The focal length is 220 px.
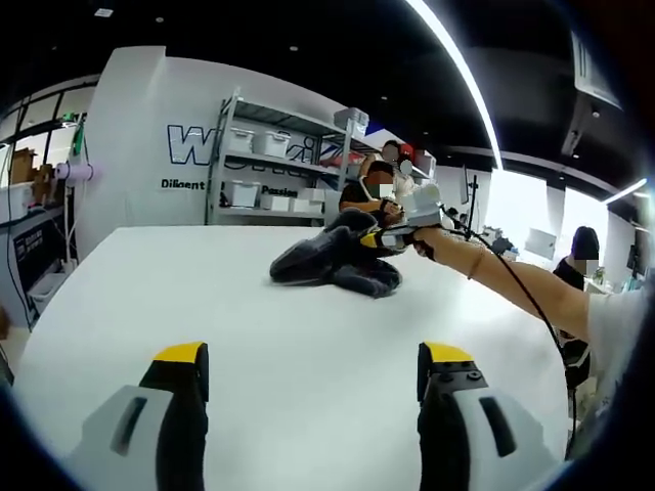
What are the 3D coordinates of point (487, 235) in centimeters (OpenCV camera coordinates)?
(296.0, -20.6, 304.4)

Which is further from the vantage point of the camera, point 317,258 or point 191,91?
point 191,91

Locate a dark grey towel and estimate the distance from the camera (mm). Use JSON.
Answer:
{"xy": [329, 261], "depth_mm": 440}

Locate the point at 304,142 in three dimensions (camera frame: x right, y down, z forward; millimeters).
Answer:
(-301, -1745, 3312)

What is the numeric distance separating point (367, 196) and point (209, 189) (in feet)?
6.45

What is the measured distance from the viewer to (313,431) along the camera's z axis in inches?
5.12

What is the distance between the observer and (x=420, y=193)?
349mm

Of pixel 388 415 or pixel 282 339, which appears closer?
pixel 388 415

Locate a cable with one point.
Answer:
(527, 295)

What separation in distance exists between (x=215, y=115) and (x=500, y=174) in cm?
685.7

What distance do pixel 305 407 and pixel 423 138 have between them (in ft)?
20.49

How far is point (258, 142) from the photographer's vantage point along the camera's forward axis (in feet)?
7.03

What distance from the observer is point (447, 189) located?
5625 millimetres

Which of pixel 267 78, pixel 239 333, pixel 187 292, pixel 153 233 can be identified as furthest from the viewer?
pixel 267 78

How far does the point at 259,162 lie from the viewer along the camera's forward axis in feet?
8.77

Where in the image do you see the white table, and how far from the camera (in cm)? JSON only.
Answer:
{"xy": [255, 338], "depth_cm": 24.4}

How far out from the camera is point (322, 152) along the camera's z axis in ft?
11.84

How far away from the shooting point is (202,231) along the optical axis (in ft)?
2.49

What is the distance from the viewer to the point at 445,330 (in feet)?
1.00

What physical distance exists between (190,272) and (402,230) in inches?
17.00
